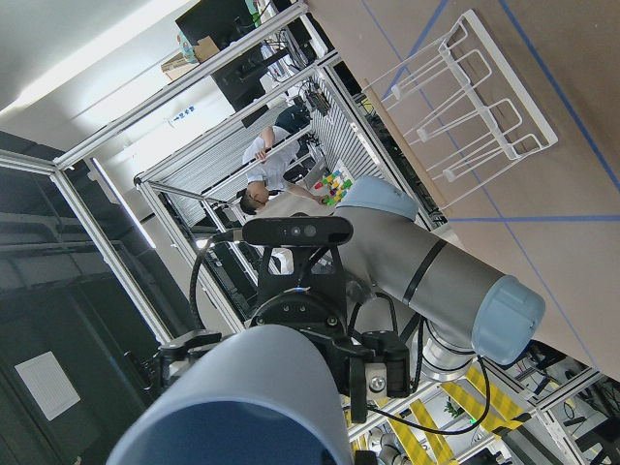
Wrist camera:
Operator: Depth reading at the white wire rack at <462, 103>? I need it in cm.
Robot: 83.0
